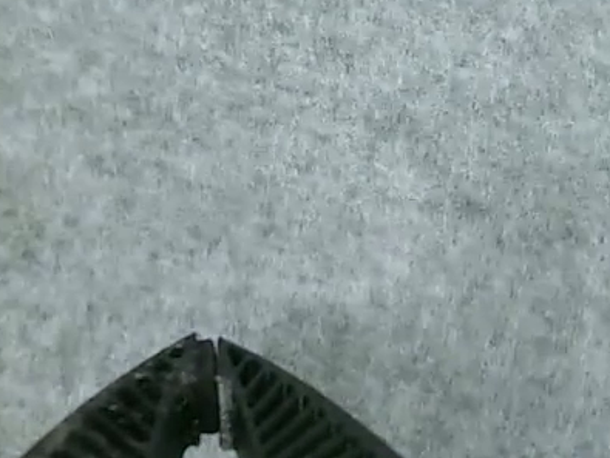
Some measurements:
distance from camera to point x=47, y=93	0.177 m
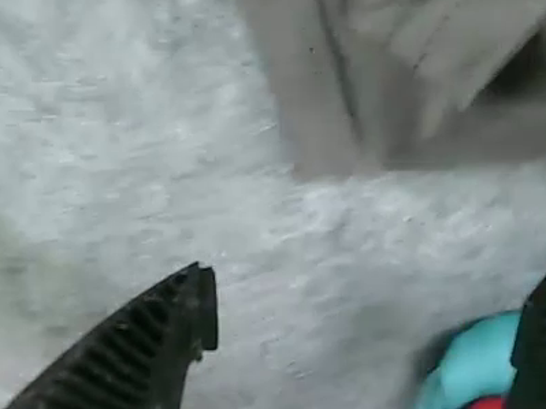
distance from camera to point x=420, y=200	0.174 m
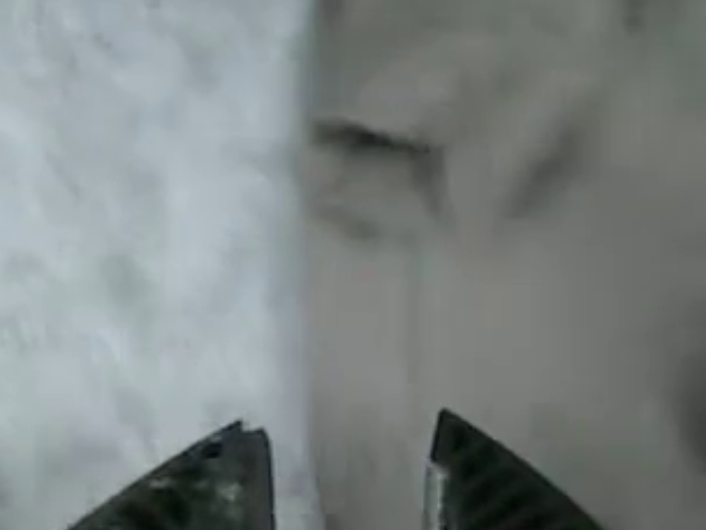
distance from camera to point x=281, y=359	0.166 m
